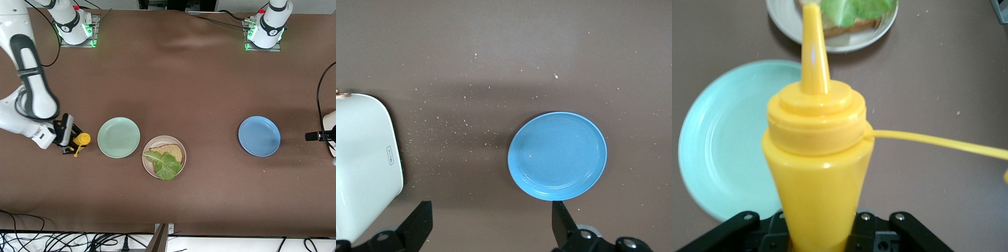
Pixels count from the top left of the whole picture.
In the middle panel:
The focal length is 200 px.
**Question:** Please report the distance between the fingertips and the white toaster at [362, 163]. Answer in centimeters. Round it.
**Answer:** approx. 26 centimeters

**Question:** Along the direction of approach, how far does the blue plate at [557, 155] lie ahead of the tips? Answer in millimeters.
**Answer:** approx. 260 millimeters

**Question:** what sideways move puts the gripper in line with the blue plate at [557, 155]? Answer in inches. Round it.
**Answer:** 5 inches to the right

